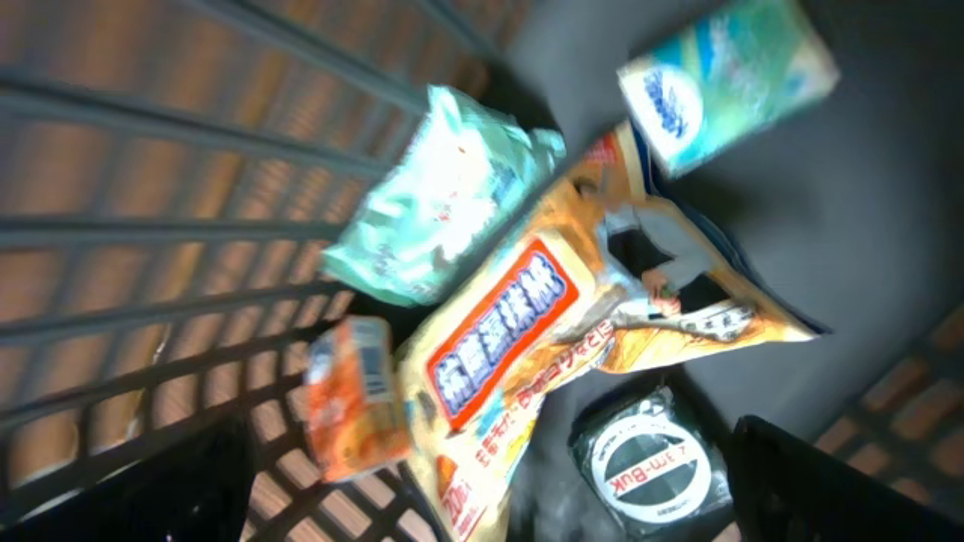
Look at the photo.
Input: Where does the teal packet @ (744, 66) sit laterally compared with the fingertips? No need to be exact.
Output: right by 0.11 m
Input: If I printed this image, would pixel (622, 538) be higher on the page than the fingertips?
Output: no
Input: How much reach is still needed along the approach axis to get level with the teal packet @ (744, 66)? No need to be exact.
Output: about 0.15 m
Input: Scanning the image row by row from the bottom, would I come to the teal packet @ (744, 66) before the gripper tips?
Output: no
